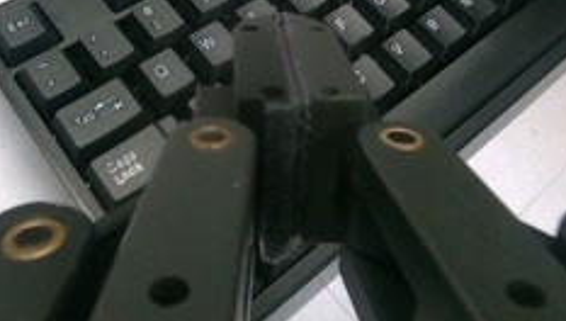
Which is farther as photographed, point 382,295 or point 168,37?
point 168,37

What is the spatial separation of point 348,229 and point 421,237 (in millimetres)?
26

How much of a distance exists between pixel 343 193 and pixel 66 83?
3.94 inches

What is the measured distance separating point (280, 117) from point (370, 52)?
0.11 metres

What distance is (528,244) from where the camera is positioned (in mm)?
63

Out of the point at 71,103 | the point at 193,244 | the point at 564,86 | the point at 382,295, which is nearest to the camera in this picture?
the point at 193,244

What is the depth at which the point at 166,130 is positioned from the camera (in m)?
0.15

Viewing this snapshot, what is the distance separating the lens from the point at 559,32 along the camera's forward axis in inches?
7.76

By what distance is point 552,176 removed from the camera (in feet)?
0.63

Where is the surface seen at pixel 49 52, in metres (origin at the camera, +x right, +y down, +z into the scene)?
(-0.072, -0.033, 0.154)

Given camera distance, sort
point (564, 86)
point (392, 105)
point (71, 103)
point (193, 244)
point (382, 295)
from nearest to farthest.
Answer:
1. point (193, 244)
2. point (382, 295)
3. point (71, 103)
4. point (392, 105)
5. point (564, 86)

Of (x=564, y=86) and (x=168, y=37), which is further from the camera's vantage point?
(x=564, y=86)

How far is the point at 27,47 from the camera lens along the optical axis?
0.504 feet

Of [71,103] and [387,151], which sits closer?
[387,151]

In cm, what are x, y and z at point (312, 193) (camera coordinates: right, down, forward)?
(0.5, 0.5, 9.0)

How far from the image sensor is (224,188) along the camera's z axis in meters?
0.07

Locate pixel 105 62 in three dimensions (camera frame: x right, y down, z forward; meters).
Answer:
(-0.054, -0.030, 0.155)

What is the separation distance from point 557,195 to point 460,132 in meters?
0.04

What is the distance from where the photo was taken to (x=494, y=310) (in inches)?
2.15

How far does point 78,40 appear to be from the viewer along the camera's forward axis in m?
0.16

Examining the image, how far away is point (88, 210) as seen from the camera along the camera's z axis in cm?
14.1

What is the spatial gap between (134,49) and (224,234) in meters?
0.11
